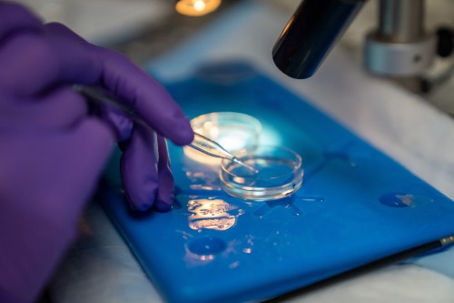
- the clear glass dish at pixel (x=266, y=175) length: 3.9cm
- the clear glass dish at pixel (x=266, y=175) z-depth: 47.9cm
